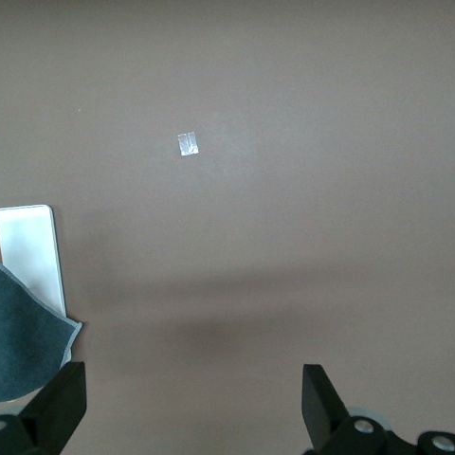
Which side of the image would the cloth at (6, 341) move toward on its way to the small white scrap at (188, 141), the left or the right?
Right.
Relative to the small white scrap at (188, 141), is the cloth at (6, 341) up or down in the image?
Down.
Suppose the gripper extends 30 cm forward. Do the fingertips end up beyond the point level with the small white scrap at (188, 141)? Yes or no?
No.
